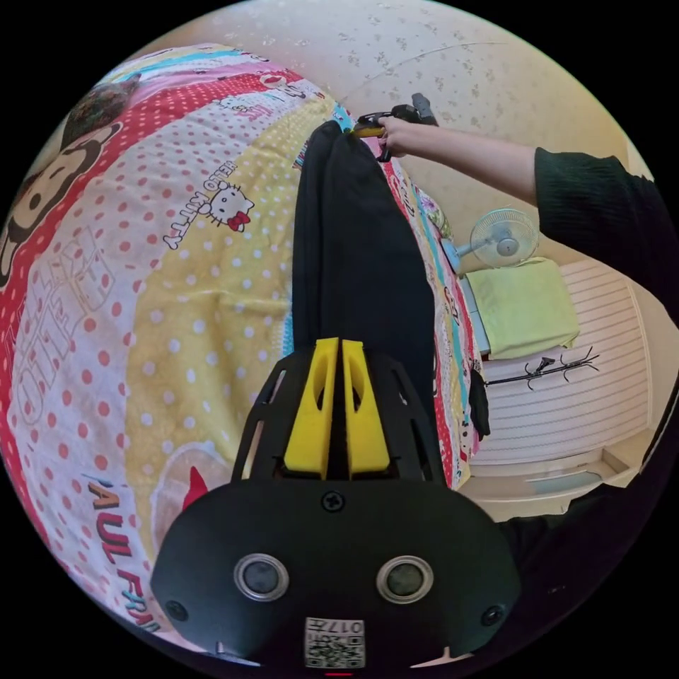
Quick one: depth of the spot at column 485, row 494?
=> It's about 131.8 cm away.
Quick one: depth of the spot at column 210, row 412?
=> It's about 10.8 cm away.
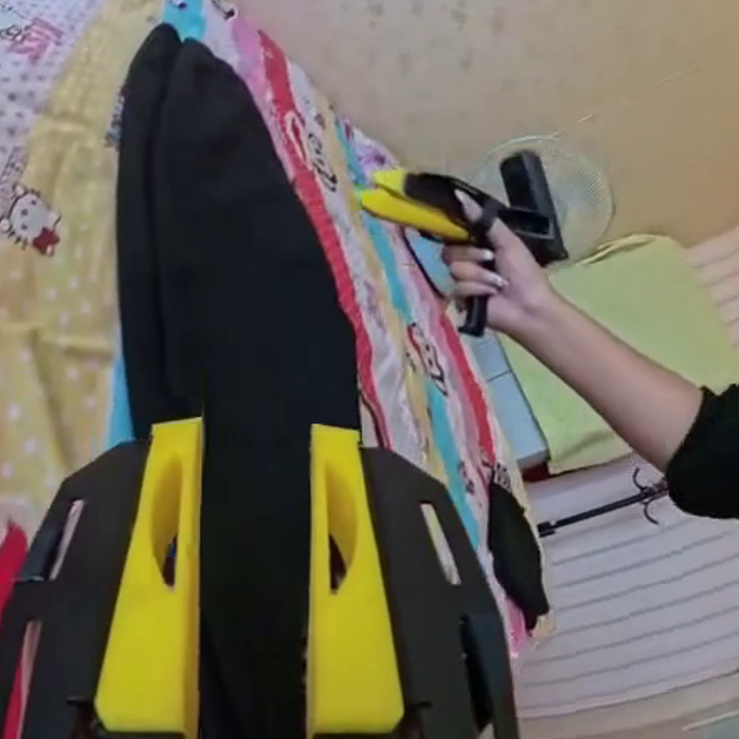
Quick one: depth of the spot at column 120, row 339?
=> It's about 30.2 cm away.
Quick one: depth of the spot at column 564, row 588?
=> It's about 227.0 cm away.
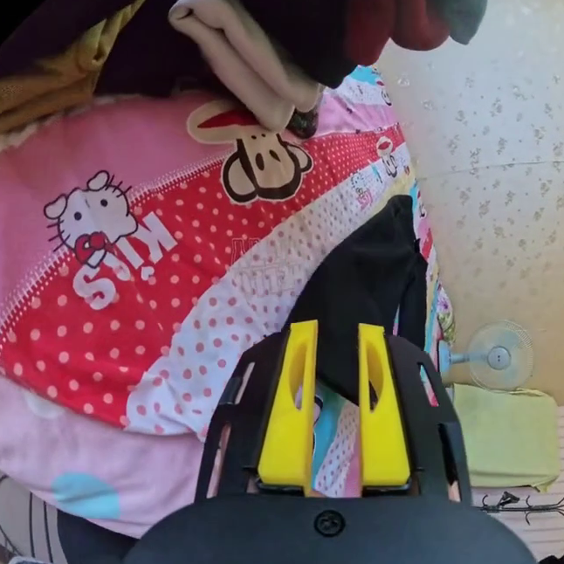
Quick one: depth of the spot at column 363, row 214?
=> It's about 57.0 cm away.
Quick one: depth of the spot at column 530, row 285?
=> It's about 111.8 cm away.
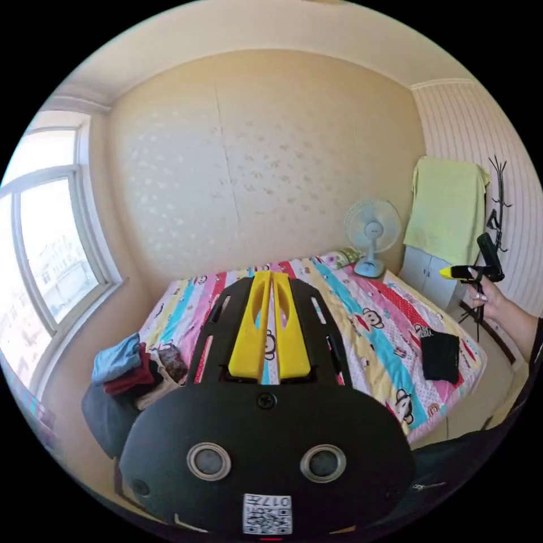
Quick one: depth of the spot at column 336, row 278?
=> It's about 136.9 cm away.
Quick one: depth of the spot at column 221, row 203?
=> It's about 132.4 cm away.
